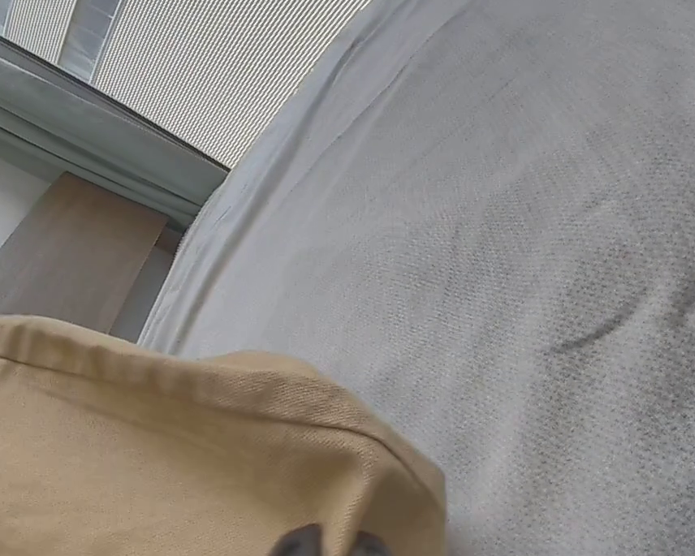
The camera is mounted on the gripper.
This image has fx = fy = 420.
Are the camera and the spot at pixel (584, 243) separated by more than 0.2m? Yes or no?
No
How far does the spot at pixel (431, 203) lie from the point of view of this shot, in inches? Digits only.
7.9
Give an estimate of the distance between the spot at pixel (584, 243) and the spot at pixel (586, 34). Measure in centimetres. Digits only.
11.3
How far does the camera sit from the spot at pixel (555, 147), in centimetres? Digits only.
14.6
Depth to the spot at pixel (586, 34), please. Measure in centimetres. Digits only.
16.0
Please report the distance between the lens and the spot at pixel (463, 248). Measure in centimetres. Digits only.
16.5
